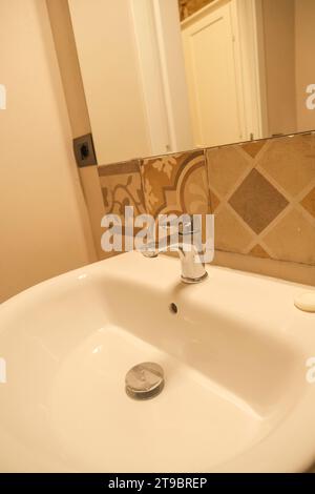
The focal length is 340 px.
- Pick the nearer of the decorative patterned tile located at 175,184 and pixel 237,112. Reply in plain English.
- Pixel 237,112, by the look of it.
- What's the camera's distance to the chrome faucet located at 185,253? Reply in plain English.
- About 665 mm.
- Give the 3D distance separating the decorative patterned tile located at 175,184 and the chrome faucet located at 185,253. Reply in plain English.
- Somewhere around 169 mm.
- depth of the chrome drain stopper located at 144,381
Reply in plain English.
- 615 mm, roughly.
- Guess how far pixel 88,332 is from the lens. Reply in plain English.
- Depth: 770 mm.
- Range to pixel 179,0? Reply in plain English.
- About 679 mm.
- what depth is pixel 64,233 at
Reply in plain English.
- 1013 mm, roughly.
